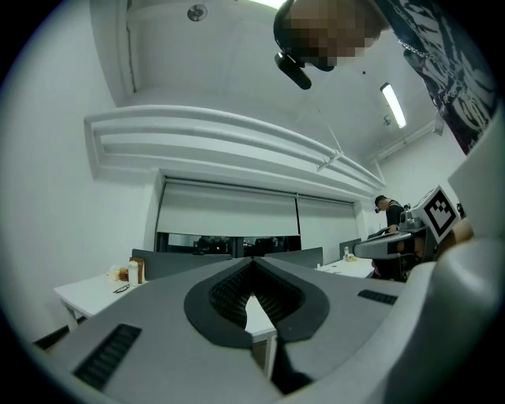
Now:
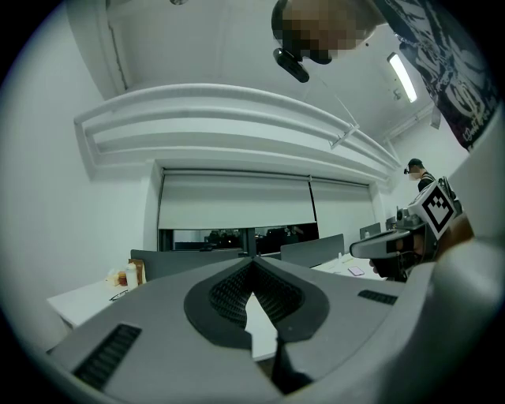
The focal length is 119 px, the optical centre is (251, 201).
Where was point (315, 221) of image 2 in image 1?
[298, 234]
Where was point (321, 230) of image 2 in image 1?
[303, 243]
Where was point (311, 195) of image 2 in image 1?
[296, 210]
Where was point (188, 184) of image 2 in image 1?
[187, 193]
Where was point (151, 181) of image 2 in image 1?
[154, 188]
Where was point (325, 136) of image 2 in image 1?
[312, 160]
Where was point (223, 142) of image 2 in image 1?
[222, 159]
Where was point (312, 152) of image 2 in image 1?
[300, 173]
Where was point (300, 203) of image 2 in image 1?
[286, 217]
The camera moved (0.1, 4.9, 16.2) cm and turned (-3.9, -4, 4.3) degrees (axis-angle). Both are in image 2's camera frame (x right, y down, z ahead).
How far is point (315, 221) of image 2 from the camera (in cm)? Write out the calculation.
Same point in image 1: (298, 234)
Lens distortion: small
Without the rotation = (298, 234) rotated by (3.9, 4, -4.3) degrees = (309, 222)
Shift in x = 309 − 315 = -6 px, too small to triangulate
Depth ≈ 136.4 cm
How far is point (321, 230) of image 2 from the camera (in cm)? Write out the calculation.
Same point in image 1: (303, 243)
Lens distortion: too large to triangulate
Depth ≈ 135.3 cm
